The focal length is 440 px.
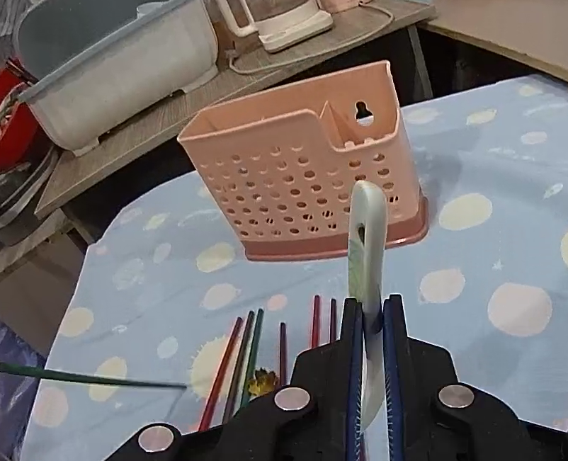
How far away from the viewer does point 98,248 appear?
60.8 cm

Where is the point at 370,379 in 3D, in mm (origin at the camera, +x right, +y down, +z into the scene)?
(25, 45, 125)

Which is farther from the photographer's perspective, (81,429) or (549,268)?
(81,429)

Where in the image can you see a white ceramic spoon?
(367, 246)

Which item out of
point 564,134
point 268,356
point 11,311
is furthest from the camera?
point 11,311

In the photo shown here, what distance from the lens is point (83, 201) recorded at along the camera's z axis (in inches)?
30.77

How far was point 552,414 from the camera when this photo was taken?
0.694 ft

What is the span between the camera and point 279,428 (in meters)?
0.071

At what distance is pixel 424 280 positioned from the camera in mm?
335

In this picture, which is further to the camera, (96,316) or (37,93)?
(37,93)

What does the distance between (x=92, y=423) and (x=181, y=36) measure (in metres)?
0.629

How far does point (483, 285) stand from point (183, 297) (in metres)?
0.293

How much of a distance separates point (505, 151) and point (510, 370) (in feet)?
0.817

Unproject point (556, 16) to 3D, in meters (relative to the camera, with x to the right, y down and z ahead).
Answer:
(0.411, -0.336, 0.528)

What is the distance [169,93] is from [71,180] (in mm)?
248

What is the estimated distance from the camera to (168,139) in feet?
2.429

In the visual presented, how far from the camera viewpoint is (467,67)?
0.823 meters

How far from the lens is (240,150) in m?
0.352
